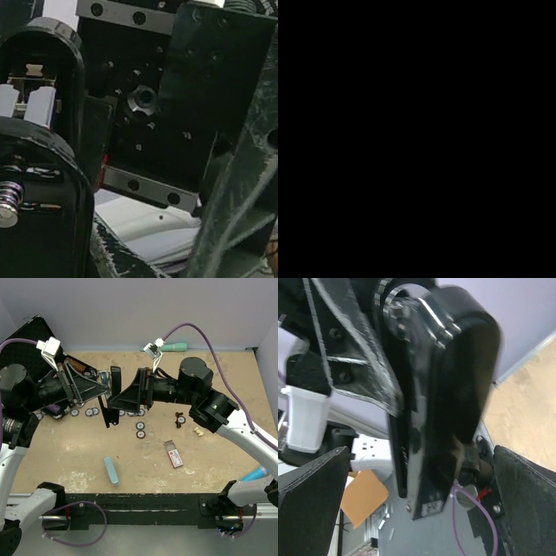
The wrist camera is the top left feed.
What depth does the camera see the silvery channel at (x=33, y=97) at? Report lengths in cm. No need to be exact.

12 cm.

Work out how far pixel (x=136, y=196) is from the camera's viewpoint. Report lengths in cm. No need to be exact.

25 cm.

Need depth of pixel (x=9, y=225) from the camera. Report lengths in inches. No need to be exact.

4 in.

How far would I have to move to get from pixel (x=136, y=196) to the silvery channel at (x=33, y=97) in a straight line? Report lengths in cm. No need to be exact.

14 cm.

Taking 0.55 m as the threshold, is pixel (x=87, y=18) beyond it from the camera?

No.

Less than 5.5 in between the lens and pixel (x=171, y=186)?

No.

